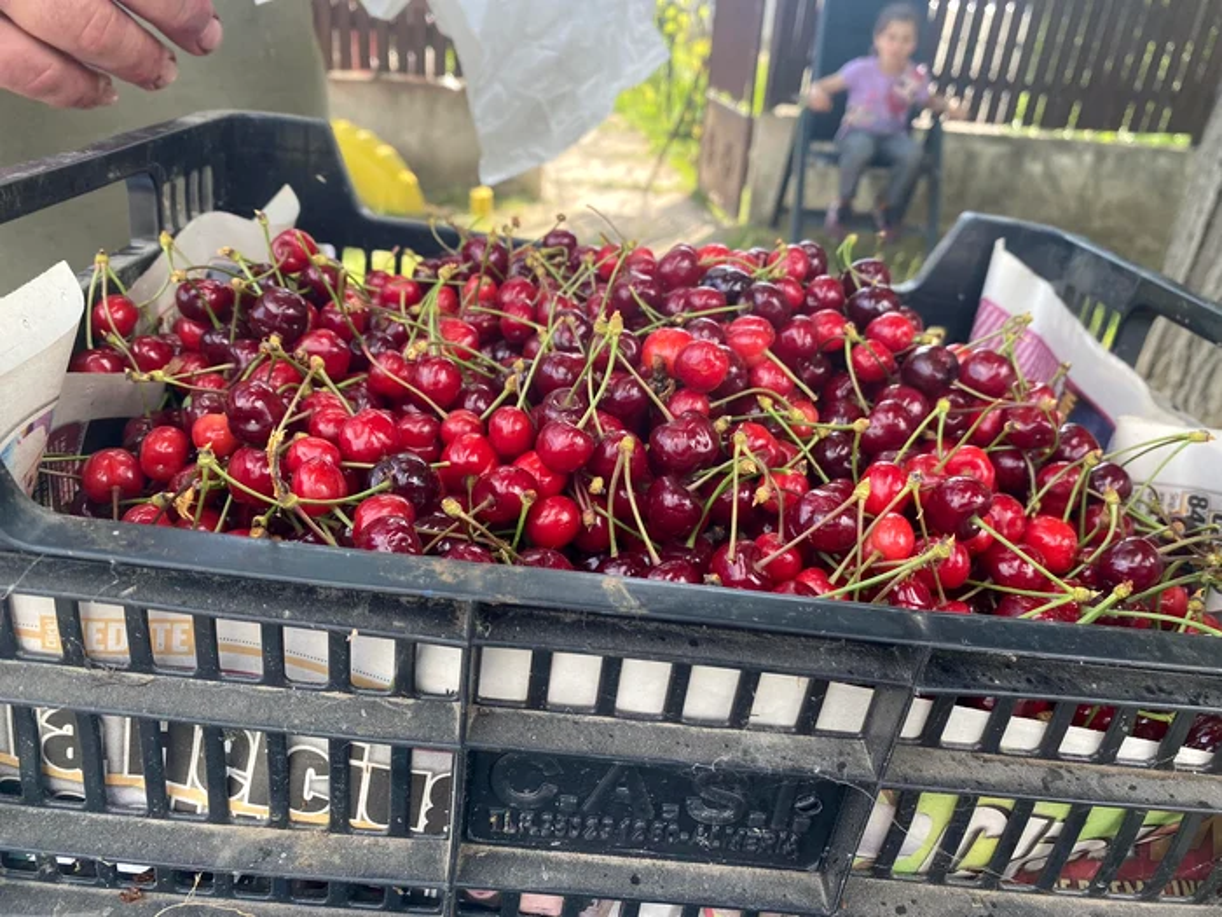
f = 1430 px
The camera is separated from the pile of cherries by 23 inches.
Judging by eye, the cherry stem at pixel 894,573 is 20 inches from the camera.
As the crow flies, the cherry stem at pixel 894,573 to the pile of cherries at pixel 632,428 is 5 inches.
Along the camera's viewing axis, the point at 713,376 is 23 inches out.
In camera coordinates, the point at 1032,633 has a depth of 18 inches.
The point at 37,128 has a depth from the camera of 26 inches.
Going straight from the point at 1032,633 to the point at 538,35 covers 17 inches.
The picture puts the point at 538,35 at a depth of 30 inches.
